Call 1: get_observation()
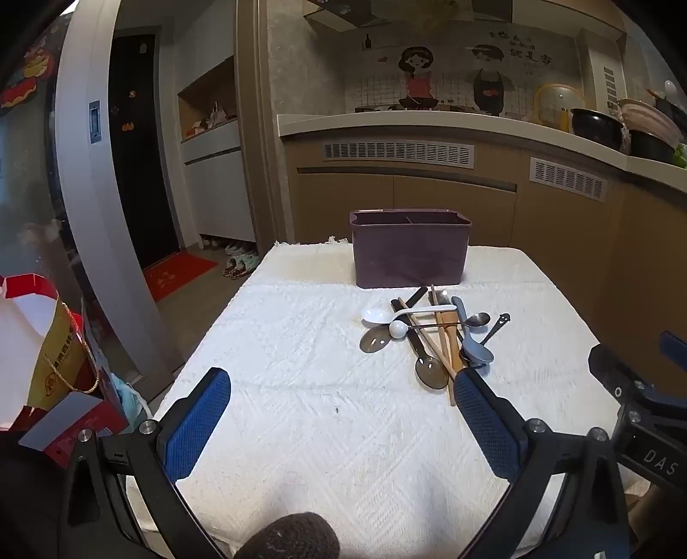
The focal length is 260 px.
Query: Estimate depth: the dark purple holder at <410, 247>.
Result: About 0.382 m.
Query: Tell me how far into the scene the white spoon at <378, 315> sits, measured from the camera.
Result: 0.353 m.
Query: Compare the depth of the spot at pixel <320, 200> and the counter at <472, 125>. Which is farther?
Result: The spot at pixel <320, 200>, by depth.
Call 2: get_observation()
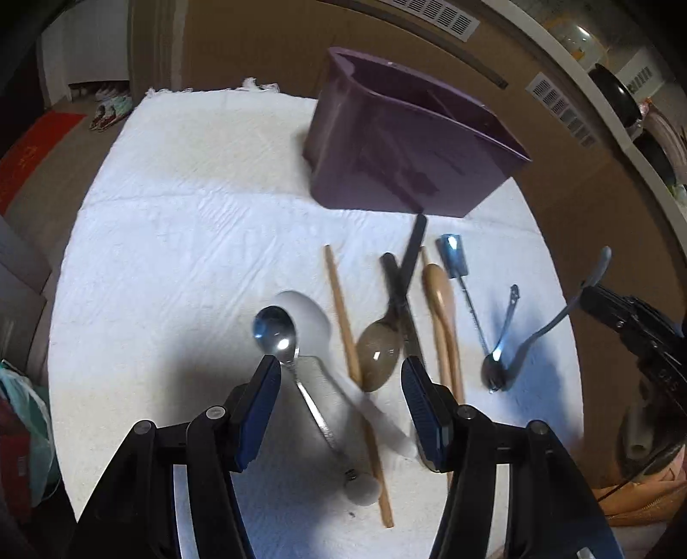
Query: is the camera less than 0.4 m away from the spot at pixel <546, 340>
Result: yes
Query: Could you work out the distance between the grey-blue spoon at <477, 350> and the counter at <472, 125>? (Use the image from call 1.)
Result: Best guess: 0.725 m.
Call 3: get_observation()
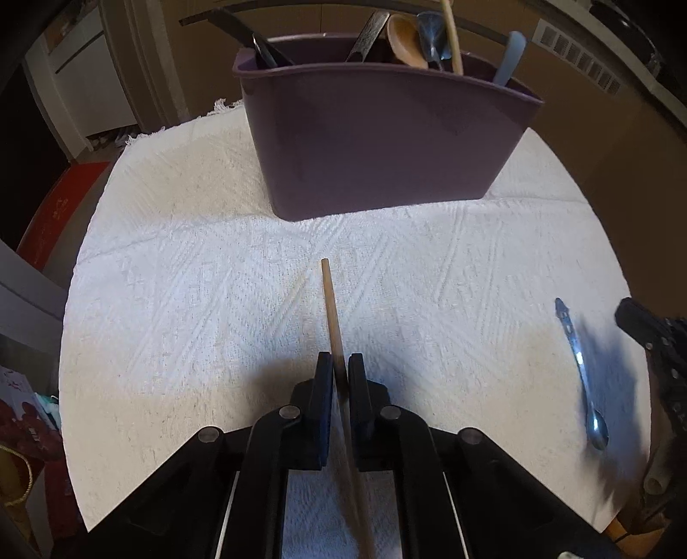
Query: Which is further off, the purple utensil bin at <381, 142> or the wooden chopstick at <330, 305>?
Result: The wooden chopstick, I'd say.
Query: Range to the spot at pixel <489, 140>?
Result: Roughly 0.132 m from the viewpoint.
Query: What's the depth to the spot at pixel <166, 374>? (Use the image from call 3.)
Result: Estimated at 0.127 m.
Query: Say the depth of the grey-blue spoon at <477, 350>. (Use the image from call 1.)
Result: Its depth is about 0.270 m.
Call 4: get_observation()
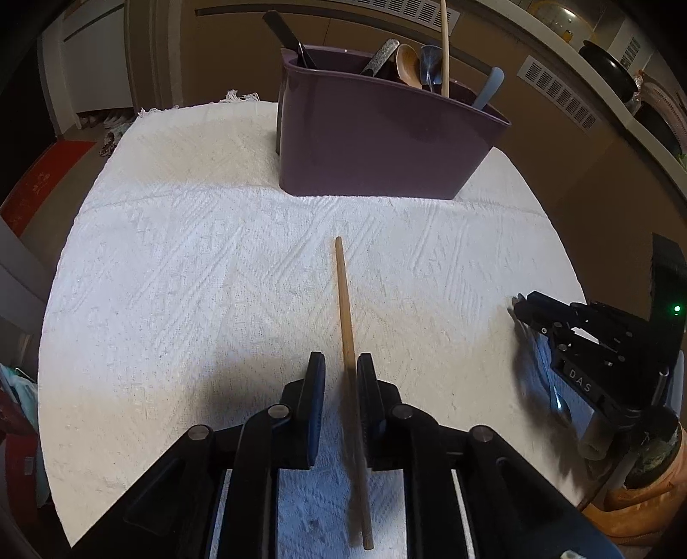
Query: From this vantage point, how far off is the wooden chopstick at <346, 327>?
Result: The depth is 0.162 m.
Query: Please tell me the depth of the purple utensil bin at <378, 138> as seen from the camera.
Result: 0.161 m or so.
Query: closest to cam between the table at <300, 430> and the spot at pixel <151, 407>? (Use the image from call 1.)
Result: The table at <300, 430>, by the look of it.
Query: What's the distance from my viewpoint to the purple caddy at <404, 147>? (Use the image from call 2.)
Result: Depth: 0.152 m.
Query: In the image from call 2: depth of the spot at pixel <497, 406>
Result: Roughly 0.194 m.
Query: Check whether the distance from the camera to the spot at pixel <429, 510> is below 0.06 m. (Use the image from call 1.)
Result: no
